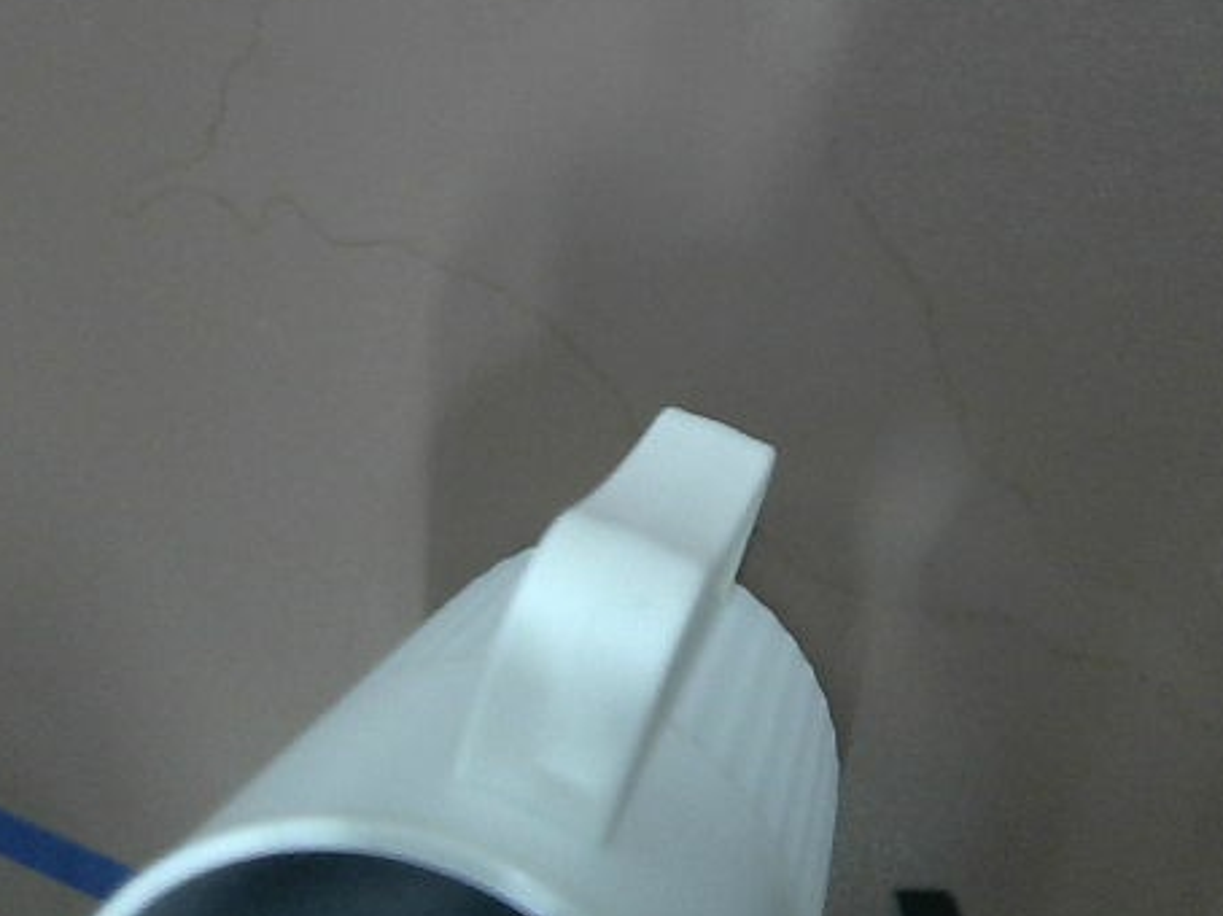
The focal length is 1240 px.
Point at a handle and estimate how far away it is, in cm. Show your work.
Position in the image: (620, 585)
Edges: (528, 569), (692, 649)
Size in pixels = √((692 - 528)² + (649 - 569)²) = 182 px
Actual size ≈ 2.0 cm
Depth = focal length × actual size / size in pixels = 1240 × 2.0 / 182 = 13.6 cm
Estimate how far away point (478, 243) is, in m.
0.22
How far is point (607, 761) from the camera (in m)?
0.13
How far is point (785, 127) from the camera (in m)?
0.21
